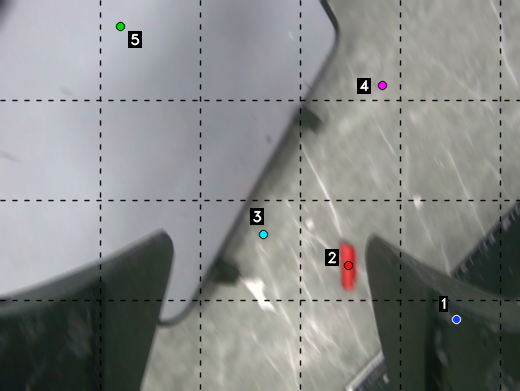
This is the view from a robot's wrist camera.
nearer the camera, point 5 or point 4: Point 5.
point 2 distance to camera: 33 cm.
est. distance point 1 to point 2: 26 cm.
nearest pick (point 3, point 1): Point 1.
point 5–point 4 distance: 24 cm.
